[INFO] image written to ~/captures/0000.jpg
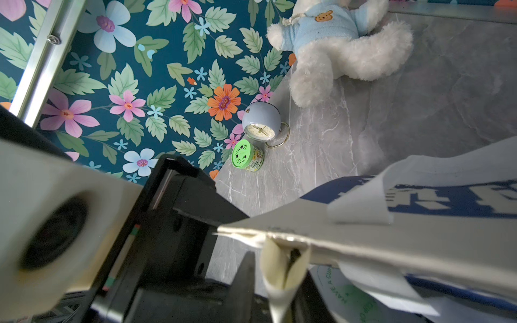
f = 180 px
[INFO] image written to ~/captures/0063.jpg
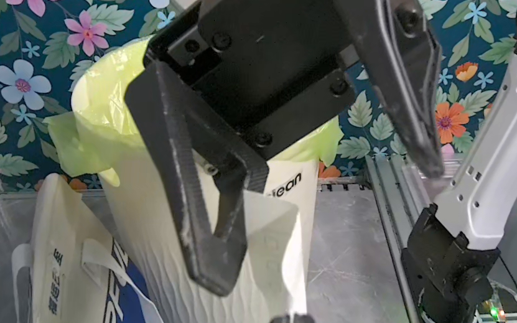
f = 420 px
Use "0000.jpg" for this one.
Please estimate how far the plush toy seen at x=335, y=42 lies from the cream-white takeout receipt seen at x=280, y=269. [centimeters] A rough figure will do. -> 35 cm
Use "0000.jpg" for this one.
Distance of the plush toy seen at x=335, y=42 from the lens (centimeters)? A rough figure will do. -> 31 cm
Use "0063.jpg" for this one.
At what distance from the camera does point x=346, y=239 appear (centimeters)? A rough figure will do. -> 68 cm
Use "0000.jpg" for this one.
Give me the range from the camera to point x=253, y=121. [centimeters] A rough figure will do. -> 38 cm
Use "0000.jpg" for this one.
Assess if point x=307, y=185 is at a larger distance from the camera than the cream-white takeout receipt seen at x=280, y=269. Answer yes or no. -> Yes
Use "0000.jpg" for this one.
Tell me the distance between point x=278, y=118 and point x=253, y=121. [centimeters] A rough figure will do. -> 6 cm
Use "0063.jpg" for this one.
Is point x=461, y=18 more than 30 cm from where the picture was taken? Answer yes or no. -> Yes
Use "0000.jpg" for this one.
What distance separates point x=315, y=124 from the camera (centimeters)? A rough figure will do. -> 38 cm
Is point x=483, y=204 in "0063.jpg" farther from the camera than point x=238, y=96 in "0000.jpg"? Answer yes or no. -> No
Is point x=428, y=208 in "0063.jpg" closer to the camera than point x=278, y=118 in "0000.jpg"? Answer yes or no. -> No
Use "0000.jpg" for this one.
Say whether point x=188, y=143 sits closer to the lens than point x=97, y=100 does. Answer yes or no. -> No
